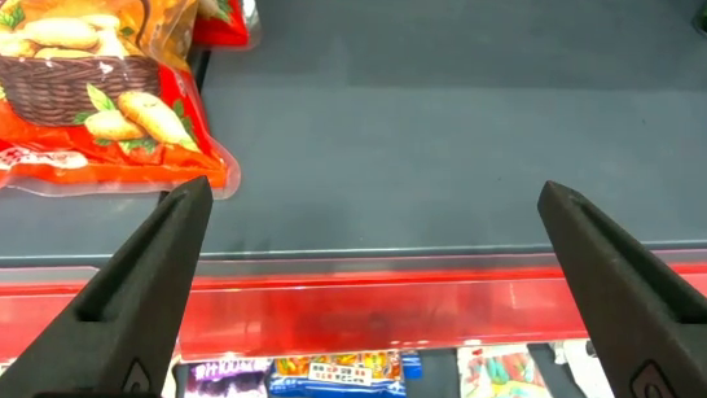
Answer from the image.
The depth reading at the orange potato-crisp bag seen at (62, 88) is 17 cm.
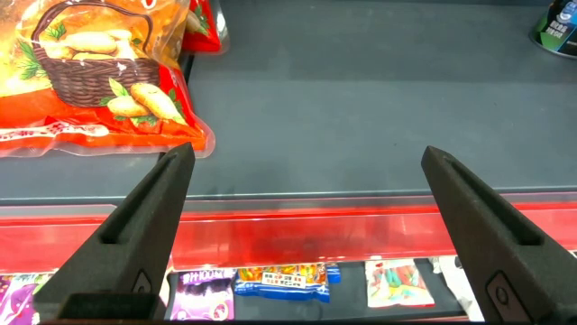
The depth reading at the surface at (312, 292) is 49 cm.
